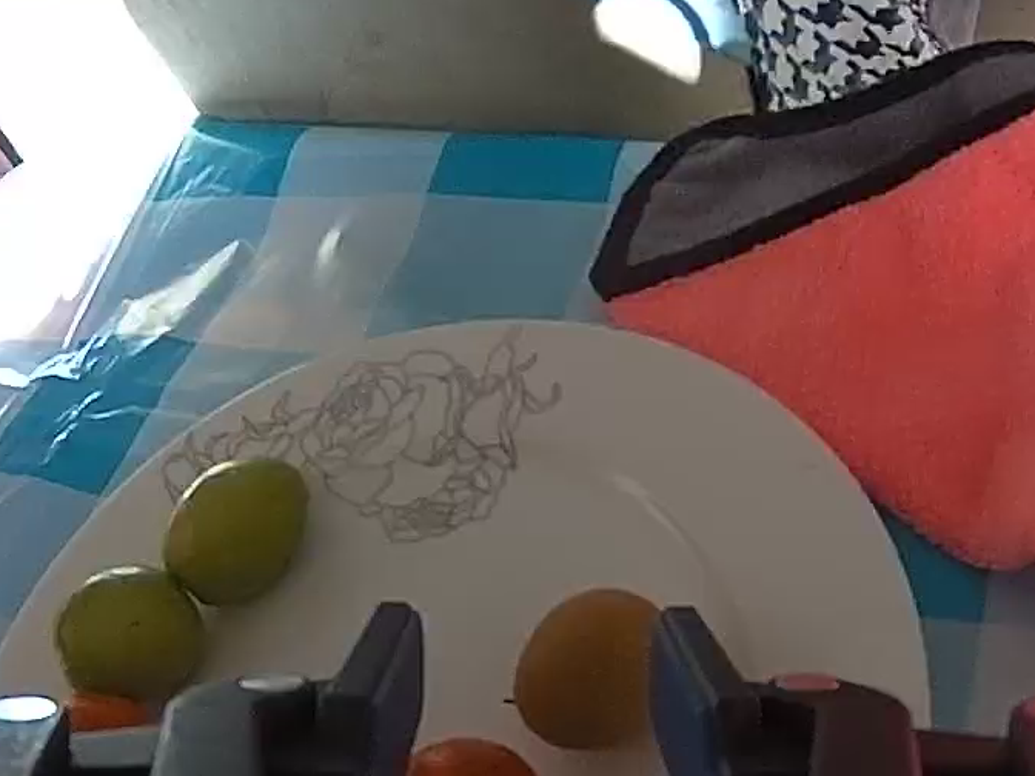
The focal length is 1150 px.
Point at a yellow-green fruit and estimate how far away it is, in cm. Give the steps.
Location: (582, 667)
Edges: (575, 752), (593, 588)
Apparent size = sqrt((593 - 575)^2 + (752 - 588)^2) = 165 px
Actual size ≈ 2.9 cm
Depth = focal length * actual size / apparent size = 1150 * 2.9 / 165 = 20.2 cm
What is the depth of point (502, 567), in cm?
23.6
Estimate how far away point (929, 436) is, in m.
0.22
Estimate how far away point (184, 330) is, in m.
0.34
